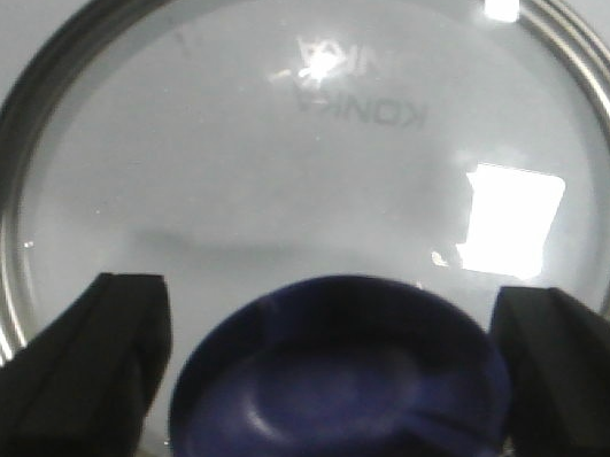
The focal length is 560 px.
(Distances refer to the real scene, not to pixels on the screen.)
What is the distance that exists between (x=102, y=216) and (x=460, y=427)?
0.103 metres

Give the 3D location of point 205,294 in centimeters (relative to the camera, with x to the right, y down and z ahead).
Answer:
(-2.8, 1.8, 16.0)

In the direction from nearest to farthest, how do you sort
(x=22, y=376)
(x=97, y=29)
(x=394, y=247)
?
(x=22, y=376) → (x=97, y=29) → (x=394, y=247)

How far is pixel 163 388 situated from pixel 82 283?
3.9 centimetres

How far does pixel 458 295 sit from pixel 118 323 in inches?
3.97

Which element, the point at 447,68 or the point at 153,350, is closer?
the point at 153,350

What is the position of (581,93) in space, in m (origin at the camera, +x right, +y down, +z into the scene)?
(0.070, -0.034, 0.139)

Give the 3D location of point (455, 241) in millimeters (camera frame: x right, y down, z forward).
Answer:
(42, 4, 155)

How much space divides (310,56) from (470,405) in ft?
0.281

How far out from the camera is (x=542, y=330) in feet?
0.309

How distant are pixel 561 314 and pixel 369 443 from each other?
39mm

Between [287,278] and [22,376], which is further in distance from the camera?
[287,278]

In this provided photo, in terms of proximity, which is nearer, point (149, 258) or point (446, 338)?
point (446, 338)

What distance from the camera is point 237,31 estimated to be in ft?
0.434

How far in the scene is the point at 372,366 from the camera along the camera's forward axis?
9.7cm

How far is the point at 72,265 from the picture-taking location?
0.156m

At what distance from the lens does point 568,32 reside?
132mm

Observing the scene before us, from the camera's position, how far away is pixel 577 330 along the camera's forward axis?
0.301 feet

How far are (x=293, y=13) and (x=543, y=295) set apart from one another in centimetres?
8.3

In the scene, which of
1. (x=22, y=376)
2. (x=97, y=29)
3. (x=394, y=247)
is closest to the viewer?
(x=22, y=376)

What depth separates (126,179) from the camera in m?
0.147

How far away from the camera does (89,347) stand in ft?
0.286

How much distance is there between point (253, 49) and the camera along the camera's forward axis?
0.440 feet
